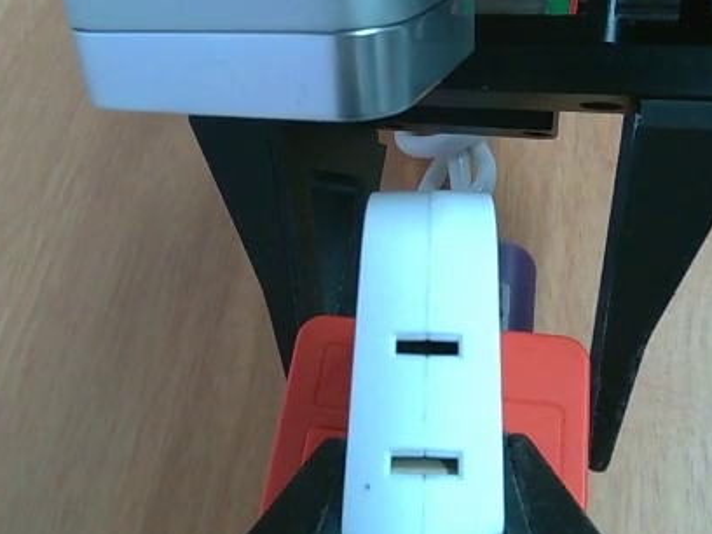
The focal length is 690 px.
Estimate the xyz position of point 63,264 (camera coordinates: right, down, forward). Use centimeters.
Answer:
(-10.8, -0.1, 26.4)

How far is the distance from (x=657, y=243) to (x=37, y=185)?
24.4cm

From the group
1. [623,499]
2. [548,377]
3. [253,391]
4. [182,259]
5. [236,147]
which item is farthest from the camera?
[182,259]

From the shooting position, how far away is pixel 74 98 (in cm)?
29.8

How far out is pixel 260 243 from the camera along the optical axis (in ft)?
0.487

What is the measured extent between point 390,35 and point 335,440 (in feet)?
0.173

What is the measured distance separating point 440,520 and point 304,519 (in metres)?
0.016

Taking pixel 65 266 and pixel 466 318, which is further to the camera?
pixel 65 266

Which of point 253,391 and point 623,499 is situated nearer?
point 623,499

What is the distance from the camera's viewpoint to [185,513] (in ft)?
0.719

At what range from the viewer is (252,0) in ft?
0.229

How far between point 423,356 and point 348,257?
0.099 meters

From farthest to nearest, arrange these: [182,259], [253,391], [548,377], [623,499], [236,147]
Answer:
[182,259] > [253,391] > [623,499] > [236,147] > [548,377]

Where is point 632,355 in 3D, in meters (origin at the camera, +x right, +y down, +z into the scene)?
(0.053, 0.017, 0.127)

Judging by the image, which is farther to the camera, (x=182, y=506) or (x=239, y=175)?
(x=182, y=506)

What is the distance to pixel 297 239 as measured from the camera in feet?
0.479

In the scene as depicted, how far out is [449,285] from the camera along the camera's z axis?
3.33 inches

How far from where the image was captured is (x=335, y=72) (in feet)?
0.233

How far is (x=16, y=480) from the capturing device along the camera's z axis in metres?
0.231

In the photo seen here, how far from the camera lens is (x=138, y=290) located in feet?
0.835

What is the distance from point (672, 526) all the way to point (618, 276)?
115 mm

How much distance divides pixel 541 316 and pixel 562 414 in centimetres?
12.7

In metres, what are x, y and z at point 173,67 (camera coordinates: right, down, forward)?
(-0.021, -0.023, 0.079)
